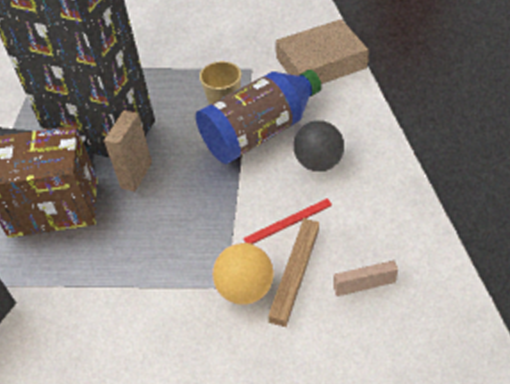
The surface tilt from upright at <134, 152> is 0 deg.
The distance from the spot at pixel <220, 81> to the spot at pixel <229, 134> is 134 mm.
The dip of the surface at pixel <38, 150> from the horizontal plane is 0 deg.
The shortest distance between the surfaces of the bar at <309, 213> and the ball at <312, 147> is 31 mm.
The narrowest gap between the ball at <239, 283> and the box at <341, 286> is 57 mm.
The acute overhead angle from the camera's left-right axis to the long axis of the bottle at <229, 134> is 36 deg.
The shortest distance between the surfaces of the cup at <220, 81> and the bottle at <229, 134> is 13 mm.
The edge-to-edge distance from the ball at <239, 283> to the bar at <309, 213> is 28 mm.
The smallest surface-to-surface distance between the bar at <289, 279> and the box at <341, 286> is 31 mm.
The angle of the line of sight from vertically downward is 38 deg.
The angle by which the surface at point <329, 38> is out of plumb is 90 deg.
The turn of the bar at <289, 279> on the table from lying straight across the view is 71 deg.
